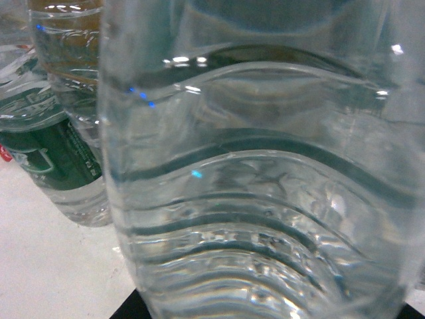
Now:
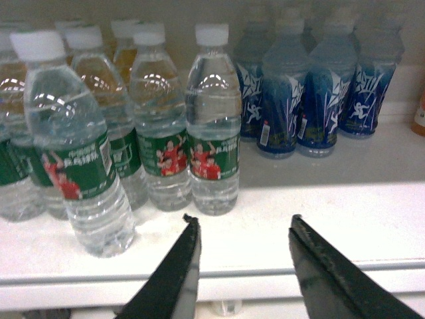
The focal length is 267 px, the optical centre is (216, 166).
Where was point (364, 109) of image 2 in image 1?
out of view
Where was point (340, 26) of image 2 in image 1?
out of view
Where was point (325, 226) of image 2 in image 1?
out of view
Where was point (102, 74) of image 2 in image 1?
out of view
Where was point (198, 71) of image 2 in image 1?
out of view
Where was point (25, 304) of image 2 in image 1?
out of view
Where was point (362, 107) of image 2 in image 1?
out of view
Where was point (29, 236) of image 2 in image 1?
[107, 265]
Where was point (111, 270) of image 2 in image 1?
out of view
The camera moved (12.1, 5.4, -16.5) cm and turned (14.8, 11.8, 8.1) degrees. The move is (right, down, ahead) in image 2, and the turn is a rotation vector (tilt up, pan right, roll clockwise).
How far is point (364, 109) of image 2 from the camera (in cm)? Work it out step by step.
Match in image 1: out of view, so can't triangulate
Depth by eye ≈ 47.5 cm
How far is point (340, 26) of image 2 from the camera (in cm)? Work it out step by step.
Match in image 1: out of view, so can't triangulate
Depth by eye ≈ 36.4 cm
